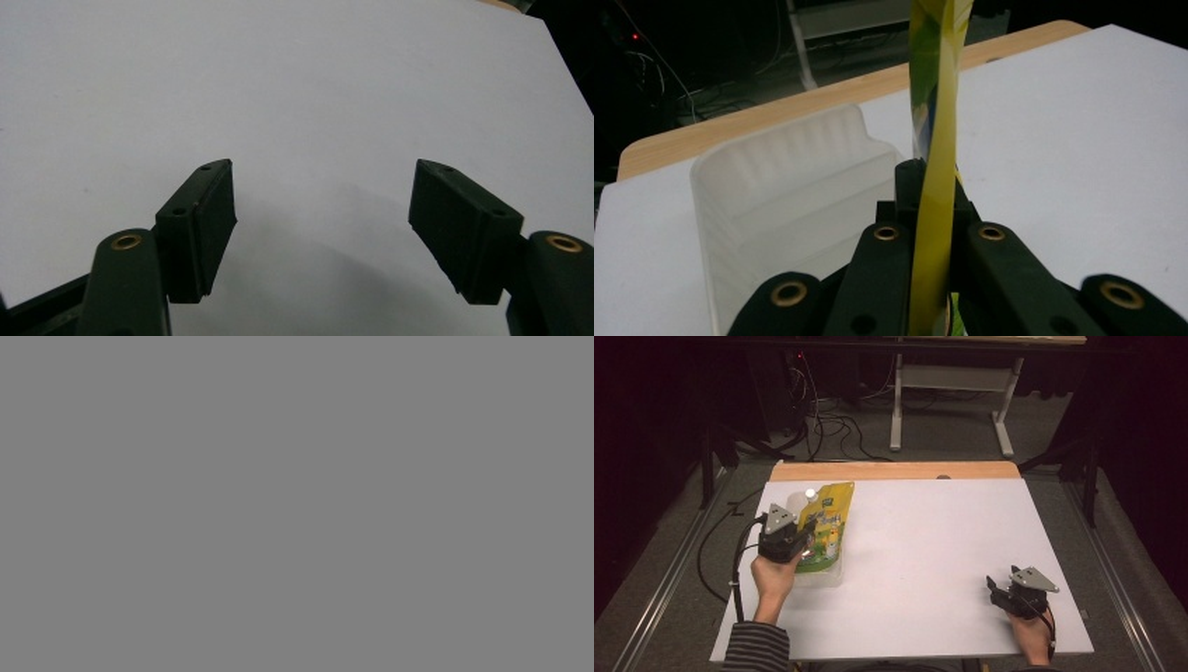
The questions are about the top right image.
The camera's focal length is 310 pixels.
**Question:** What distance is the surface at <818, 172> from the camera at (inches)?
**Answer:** about 10.2 in

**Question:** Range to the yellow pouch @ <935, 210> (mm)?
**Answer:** about 77 mm

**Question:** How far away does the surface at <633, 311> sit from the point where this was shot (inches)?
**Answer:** about 8.8 in

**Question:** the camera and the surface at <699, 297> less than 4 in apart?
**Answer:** no

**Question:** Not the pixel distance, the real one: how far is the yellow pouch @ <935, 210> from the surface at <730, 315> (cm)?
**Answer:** about 12.5 cm

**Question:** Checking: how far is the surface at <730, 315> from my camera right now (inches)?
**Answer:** about 5.6 in

